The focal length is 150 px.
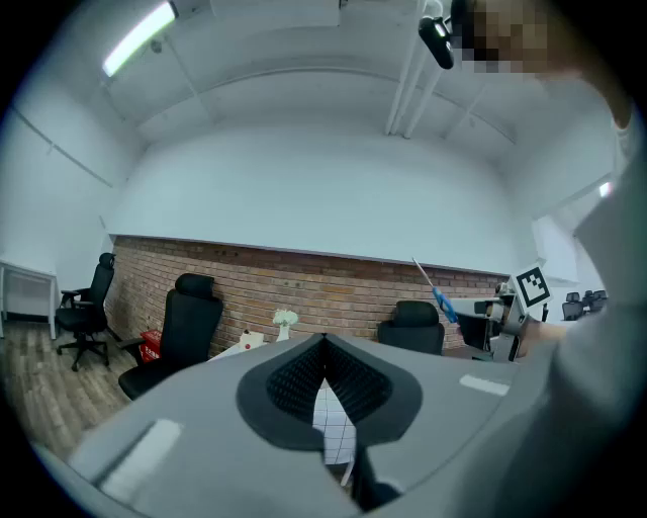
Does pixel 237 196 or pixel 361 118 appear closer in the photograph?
pixel 237 196

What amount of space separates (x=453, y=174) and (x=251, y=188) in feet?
6.330

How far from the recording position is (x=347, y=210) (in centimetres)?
103.9

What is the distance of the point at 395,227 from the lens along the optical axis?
3.329 feet

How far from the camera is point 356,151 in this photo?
1.178 meters

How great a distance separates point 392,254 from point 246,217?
1068 mm

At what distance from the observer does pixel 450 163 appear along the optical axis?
46.98 inches

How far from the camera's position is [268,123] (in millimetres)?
1274

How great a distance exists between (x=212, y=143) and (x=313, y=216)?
153.8 centimetres

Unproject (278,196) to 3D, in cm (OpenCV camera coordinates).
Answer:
(-32.5, -45.7, 106.2)

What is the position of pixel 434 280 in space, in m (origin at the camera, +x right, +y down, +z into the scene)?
(0.904, 0.182, 1.065)

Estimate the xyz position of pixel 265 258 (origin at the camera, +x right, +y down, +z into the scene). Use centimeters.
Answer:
(-42.8, 0.2, 110.6)

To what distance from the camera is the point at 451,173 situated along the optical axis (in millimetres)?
1158

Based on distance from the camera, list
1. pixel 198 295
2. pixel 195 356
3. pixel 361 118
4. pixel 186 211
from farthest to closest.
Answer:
pixel 361 118 > pixel 186 211 > pixel 198 295 > pixel 195 356

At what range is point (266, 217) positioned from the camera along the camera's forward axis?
1.026m

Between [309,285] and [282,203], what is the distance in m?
0.622

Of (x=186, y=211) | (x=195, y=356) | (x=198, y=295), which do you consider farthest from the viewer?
(x=186, y=211)

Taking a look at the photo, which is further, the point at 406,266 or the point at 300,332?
the point at 406,266

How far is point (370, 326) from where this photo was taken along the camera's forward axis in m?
0.997

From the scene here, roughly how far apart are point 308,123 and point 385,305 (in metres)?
1.842

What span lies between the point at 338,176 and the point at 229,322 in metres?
1.395

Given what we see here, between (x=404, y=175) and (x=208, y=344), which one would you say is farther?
(x=404, y=175)

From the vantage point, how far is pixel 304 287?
1.060m
